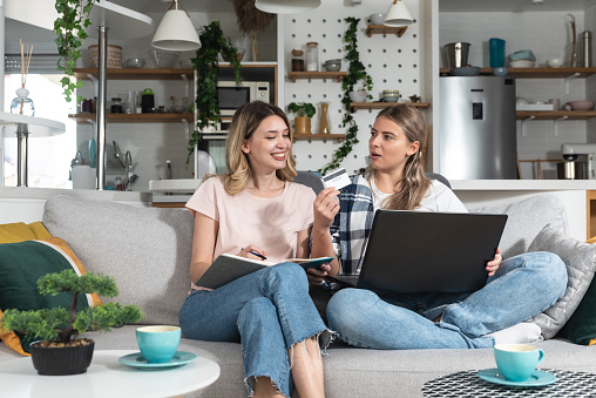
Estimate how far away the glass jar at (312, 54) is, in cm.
602.7
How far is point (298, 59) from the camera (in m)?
6.045
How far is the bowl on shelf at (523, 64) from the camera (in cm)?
648.0
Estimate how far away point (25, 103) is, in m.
3.520
